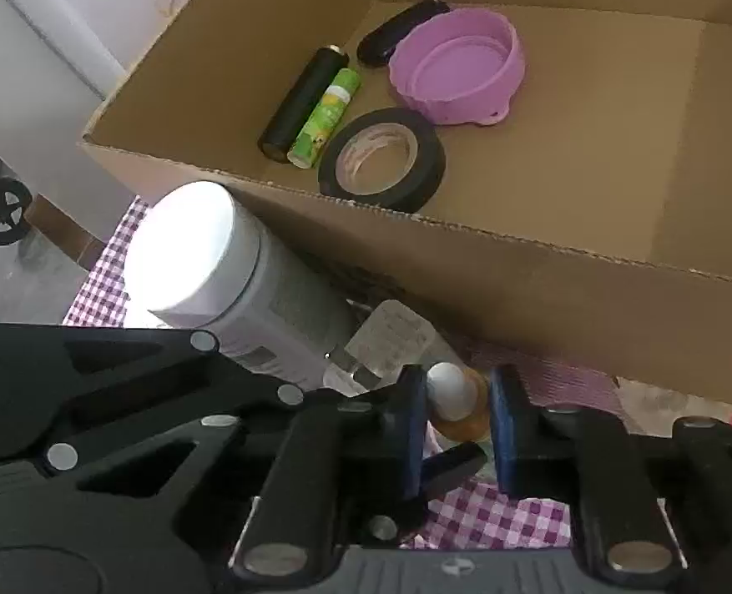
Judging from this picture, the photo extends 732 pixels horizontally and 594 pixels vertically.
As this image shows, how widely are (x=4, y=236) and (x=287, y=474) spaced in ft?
4.646

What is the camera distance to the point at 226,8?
0.954 ft

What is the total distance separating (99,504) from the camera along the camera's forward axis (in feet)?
0.215

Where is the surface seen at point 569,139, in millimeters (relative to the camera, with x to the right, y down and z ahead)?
(96, -75, 280)

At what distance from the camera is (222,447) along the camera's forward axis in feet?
0.284

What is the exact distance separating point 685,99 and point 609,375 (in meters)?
0.142

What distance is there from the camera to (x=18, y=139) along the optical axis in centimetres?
84.2

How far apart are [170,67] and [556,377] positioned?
22.3cm

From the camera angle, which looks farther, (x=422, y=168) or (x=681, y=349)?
(x=422, y=168)

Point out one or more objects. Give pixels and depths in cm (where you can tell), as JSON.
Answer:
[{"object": "black tape roll", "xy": [382, 160], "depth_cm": 31.2}, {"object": "white-lidded canister", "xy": [197, 254], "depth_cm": 20.3}, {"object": "black cylinder", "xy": [305, 102], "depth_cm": 33.4}, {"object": "purple bowl", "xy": [460, 62], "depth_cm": 30.6}, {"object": "paper tag", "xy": [393, 338]}]

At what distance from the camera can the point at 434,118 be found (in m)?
0.302

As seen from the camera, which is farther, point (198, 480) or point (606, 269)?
point (606, 269)

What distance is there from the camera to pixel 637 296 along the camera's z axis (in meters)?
0.160

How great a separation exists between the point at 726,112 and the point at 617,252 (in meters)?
0.092

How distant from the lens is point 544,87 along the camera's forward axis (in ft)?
0.974

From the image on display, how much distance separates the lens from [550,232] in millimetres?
264

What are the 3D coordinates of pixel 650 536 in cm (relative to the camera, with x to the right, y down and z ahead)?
(3.0, 2.7, 5.9)

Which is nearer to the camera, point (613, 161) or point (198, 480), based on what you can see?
point (198, 480)
